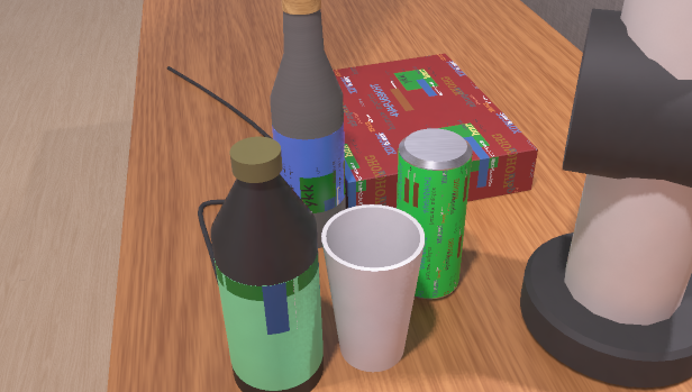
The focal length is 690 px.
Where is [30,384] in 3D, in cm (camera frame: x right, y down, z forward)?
(-58.4, 35.0, 125.4)

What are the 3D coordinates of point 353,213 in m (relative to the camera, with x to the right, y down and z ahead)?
(0.005, 0.013, 0.486)

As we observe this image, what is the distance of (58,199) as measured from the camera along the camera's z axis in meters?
1.716

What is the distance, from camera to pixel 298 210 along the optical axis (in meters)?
0.417

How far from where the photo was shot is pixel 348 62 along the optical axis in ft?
3.022

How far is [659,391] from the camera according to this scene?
0.494 m

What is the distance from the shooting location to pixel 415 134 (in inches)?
20.30

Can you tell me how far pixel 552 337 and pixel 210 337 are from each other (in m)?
0.254

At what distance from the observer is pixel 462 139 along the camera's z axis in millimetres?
508

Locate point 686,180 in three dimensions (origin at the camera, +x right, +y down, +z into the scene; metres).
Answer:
(0.198, -0.009, 0.415)

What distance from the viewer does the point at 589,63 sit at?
0.401 metres

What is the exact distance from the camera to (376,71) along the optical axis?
0.791m

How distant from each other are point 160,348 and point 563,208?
38.6 cm

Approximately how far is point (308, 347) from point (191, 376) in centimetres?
10.0

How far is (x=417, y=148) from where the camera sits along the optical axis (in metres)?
0.499

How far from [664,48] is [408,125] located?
327 mm
